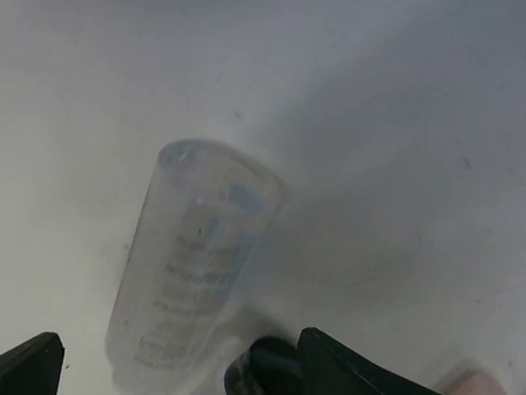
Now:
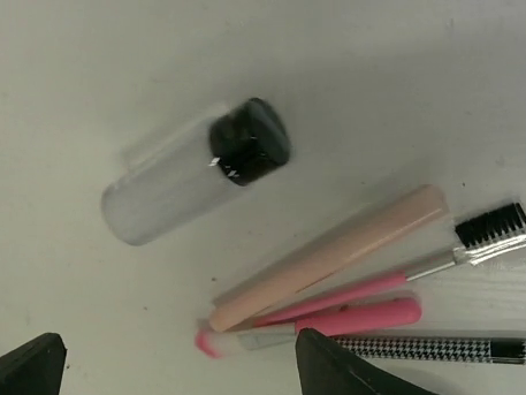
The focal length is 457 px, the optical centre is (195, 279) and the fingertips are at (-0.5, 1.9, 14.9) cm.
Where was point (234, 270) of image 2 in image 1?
out of view
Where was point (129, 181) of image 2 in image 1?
out of view
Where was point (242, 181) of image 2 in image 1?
out of view
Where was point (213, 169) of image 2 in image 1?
out of view
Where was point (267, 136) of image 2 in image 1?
[282, 379]
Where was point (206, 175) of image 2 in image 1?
out of view
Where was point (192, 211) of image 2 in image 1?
out of view
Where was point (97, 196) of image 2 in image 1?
out of view
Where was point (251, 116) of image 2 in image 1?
[259, 367]
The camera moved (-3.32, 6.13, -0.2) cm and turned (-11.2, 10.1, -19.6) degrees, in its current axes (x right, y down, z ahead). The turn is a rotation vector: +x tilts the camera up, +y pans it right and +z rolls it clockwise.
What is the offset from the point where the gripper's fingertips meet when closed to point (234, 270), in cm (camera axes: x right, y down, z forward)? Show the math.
In image 1: out of view, so can't triangulate
Estimated depth ≈ 23.9 cm
Right of the camera = (x − centre x) × depth / focal length = (234 − 195) × 23.9 / 457 = 2.0 cm
Down from the camera = (y − centre y) × depth / focal length = (270 − 279) × 23.9 / 457 = -0.5 cm
From the fingertips = (right, down, depth) − fingertips = (2.0, -0.5, 23.9) − (-0.5, 1.9, 14.9) = (2.5, -2.4, 9.0) cm
Between the fingers? no
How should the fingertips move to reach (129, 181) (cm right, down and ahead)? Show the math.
In image 1: out of view, so can't triangulate
Estimated depth ≈ 21.2 cm
Right of the camera = (x − centre x) × depth / focal length = (129 − 195) × 21.2 / 457 = -3.1 cm
Down from the camera = (y − centre y) × depth / focal length = (181 − 279) × 21.2 / 457 = -4.5 cm
From the fingertips = (right, down, depth) − fingertips = (-3.1, -4.5, 21.2) − (-0.5, 1.9, 14.9) = (-2.6, -6.4, 6.3) cm
Between the fingers? no
